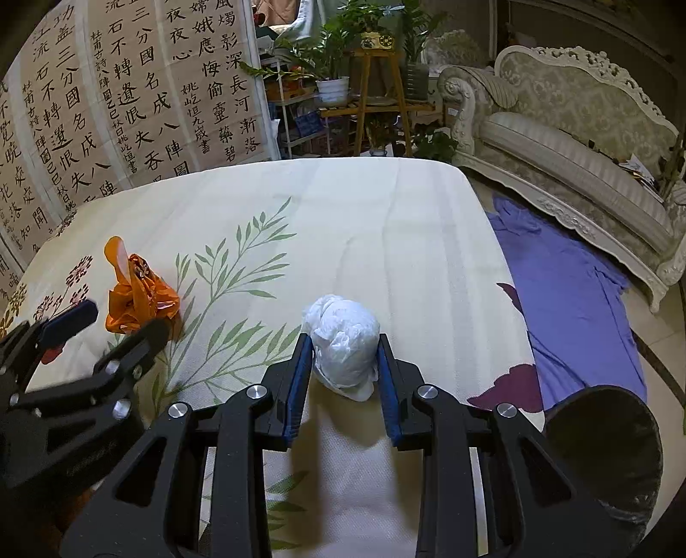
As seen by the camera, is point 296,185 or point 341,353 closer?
point 341,353

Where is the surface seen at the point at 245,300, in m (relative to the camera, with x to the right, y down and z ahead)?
(-0.063, 0.015, 0.161)

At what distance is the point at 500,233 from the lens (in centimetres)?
109.3

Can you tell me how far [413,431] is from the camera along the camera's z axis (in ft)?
0.210

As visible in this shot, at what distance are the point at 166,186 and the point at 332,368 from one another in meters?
0.370

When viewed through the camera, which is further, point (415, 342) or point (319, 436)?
point (415, 342)

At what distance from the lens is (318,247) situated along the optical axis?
0.187 m

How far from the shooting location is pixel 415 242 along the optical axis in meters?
0.183

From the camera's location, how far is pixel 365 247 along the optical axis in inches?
7.24

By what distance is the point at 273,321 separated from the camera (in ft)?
0.491

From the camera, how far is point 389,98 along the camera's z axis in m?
1.029

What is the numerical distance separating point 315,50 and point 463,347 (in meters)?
1.317

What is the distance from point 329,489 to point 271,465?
29 mm

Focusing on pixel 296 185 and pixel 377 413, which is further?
pixel 296 185

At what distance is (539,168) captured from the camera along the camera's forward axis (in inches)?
39.07

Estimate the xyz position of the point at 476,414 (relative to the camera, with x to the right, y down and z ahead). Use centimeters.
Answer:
(4.3, 4.4, 6.9)

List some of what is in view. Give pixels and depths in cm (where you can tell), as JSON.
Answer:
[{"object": "dark round bin", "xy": [609, 451]}, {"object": "white crumpled plastic ball", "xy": [343, 344], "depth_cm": 10.2}, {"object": "orange bag", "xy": [139, 296], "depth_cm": 11.2}, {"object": "purple cloth", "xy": [566, 301], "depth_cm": 80.6}, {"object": "ornate sofa", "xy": [579, 142]}]

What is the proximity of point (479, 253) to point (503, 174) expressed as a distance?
4.632ft
